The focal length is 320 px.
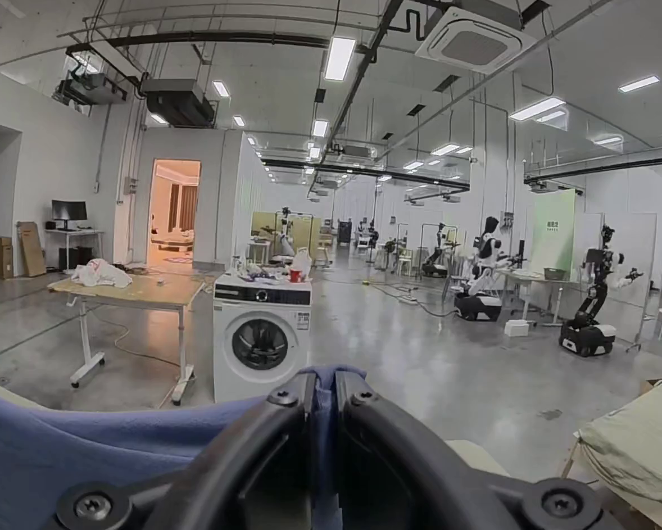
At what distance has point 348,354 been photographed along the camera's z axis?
10.180 ft

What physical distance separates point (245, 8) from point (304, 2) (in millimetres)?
1101

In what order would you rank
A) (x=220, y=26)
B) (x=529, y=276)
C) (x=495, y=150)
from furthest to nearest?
(x=495, y=150) → (x=220, y=26) → (x=529, y=276)

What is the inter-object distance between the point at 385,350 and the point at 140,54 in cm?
676.4

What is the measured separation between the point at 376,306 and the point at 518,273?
232.6 cm

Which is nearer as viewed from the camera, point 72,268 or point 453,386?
point 453,386

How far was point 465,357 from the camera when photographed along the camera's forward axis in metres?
3.088

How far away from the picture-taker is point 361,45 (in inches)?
141.67

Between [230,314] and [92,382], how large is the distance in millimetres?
1226

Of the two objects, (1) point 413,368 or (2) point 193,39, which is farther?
(2) point 193,39

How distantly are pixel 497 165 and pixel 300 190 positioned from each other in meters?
4.823

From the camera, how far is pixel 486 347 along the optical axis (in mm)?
3365

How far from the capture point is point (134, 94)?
5.112 meters

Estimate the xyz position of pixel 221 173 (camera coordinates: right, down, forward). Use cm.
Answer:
(-231.5, -188.1, 625.9)

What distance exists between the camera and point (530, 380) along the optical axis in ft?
8.110

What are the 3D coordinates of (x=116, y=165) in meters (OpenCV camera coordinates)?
(-4.311, -1.898, 5.239)

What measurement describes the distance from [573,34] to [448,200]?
514.1cm

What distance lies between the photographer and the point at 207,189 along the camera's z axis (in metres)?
6.272

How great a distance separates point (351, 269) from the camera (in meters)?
7.636

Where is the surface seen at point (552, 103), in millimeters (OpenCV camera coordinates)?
(3354, -2357, 3624)

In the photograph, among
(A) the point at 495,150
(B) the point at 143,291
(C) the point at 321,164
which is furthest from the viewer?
(C) the point at 321,164

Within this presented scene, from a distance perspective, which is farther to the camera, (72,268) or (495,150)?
(495,150)

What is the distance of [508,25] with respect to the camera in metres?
2.176
